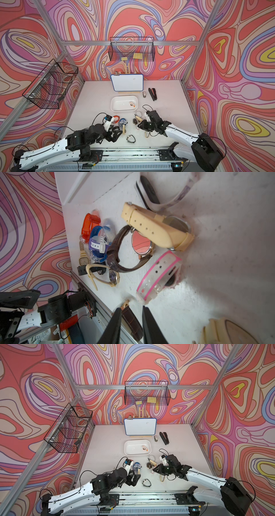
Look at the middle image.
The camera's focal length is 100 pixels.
Determine if the end effector, advanced 1 centimetre along its pointing direction, would still be short of the cream-strap watch seen at 156,232.
Yes.
Determine if the end effector, advanced 3 centimetres along its pointing direction, would still be short of the pink-edged watch seen at 158,276.
No.
Is the pink-edged watch seen at 158,276 on the gripper's line, within 2 centimetres?
No.
Does the cream-strap watch seen at 156,232 lie left or right of the jaws?
Right.
